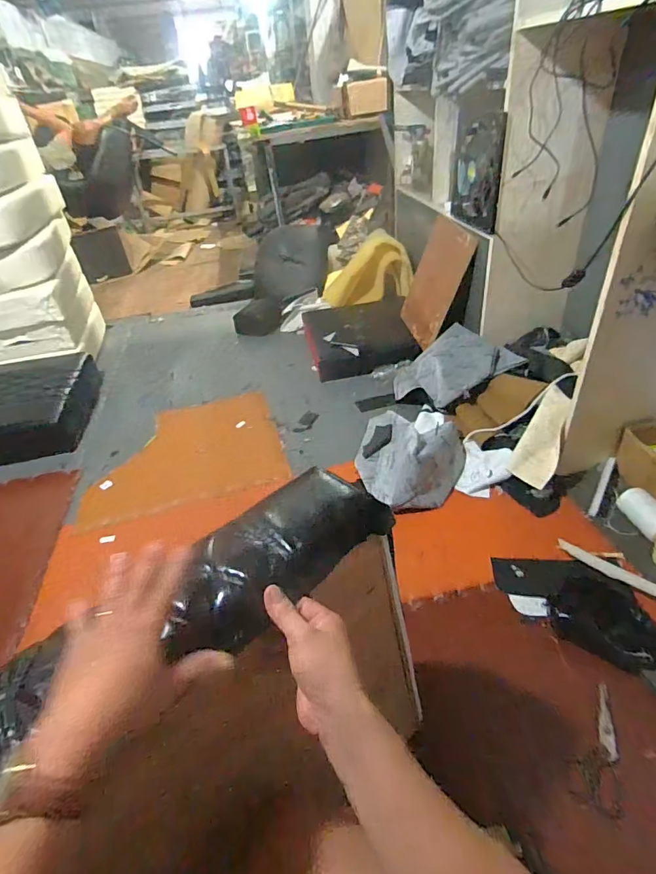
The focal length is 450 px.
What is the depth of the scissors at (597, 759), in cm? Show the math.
Edges: (602, 682), (608, 818)
Physical size across the view ≈ 23.5 cm
Size in the image = sqrt((608 - 602)^2 + (818 - 682)^2) = 136 px
Distance from the camera = focal length * physical size / size in the image = 450 * 23.5 / 136 = 77.8 cm
